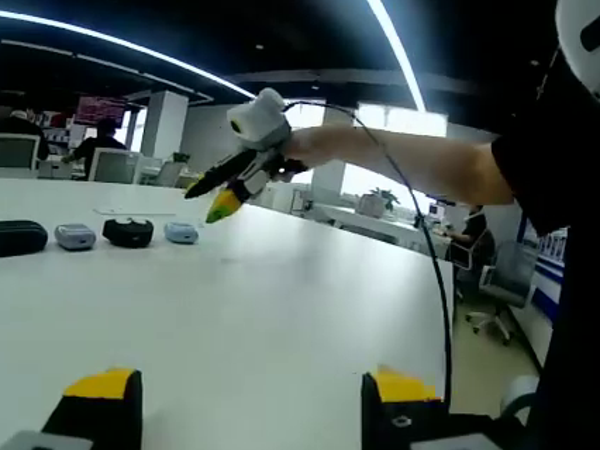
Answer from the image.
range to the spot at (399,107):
15.5 feet
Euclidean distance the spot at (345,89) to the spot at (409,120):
4.1 feet
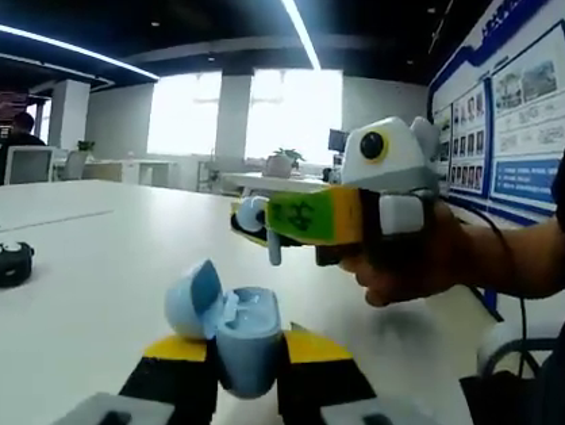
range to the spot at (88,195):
2.1 feet
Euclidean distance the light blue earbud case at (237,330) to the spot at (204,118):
17.9 feet
